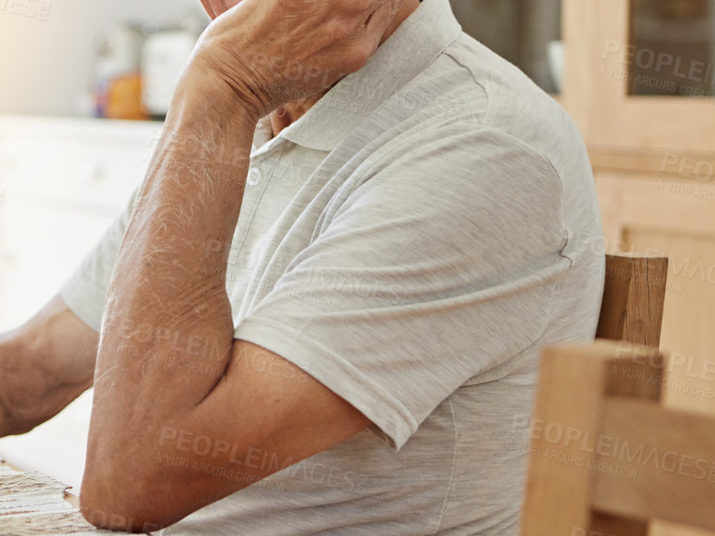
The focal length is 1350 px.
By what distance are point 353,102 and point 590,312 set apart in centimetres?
26

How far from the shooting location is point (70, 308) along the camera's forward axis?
1.32 meters

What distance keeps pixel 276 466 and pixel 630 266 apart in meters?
0.29

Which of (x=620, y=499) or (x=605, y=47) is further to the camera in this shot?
(x=605, y=47)

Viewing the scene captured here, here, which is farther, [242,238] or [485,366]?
[242,238]

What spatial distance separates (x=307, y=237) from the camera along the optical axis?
1.05 meters

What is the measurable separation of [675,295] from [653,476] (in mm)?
1420

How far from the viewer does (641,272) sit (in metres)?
0.96

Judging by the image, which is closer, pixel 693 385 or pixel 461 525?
pixel 461 525

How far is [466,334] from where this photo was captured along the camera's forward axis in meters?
0.94

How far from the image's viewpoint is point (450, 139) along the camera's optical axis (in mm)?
965

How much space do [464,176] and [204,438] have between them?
0.26 metres

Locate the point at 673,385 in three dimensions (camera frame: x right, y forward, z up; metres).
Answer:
(0.43, 1.91, -0.16)

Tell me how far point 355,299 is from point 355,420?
0.26ft

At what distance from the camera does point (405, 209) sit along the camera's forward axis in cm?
93

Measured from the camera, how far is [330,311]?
882mm

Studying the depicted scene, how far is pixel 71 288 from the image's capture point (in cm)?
134

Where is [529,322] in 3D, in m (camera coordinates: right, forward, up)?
(0.12, 0.98, -0.04)

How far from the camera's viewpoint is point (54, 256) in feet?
10.6

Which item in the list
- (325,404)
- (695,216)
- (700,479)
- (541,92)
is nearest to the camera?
(700,479)

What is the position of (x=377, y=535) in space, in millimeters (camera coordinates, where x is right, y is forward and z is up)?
(13, 965, -187)

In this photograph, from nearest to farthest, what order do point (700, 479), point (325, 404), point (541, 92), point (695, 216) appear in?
point (700, 479), point (325, 404), point (541, 92), point (695, 216)

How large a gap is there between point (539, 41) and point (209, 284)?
1.30 metres
